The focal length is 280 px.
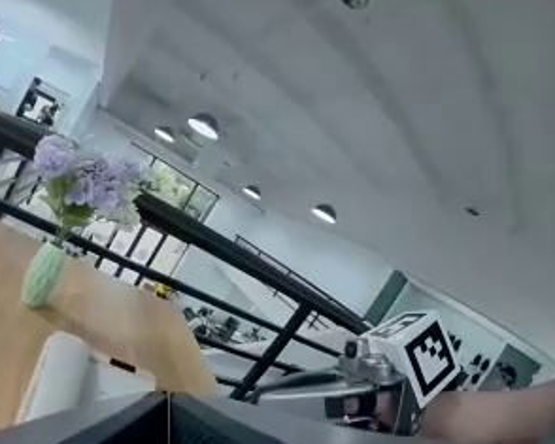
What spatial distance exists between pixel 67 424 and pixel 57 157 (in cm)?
32.4

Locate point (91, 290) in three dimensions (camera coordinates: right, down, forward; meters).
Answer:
(-0.426, 0.158, 0.555)

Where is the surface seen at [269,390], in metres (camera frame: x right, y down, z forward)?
(0.001, 0.161, 0.256)

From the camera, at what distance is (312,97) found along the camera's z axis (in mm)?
4466

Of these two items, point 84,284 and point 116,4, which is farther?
point 116,4

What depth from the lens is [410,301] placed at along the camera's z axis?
675.8 centimetres

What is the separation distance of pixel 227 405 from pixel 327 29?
4076 mm

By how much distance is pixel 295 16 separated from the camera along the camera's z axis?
3.267m

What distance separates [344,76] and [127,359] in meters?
4.323

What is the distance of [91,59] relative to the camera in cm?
385.5

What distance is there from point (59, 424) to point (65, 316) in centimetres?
48.3

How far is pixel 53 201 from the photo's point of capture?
0.993 ft

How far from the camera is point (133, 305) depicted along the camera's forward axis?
2.101 ft

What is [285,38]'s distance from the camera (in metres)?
3.614

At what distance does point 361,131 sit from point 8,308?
5018mm

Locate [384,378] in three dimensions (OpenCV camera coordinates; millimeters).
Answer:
(106, 138, 252)

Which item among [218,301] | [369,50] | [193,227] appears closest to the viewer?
[193,227]

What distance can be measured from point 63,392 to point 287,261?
276.09 inches

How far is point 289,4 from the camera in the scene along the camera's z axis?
312.9 centimetres

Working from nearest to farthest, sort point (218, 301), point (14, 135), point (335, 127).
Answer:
point (14, 135) → point (218, 301) → point (335, 127)

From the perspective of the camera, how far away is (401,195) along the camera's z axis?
5510 mm

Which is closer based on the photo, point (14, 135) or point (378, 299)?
point (14, 135)

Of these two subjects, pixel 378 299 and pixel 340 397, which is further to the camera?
pixel 378 299
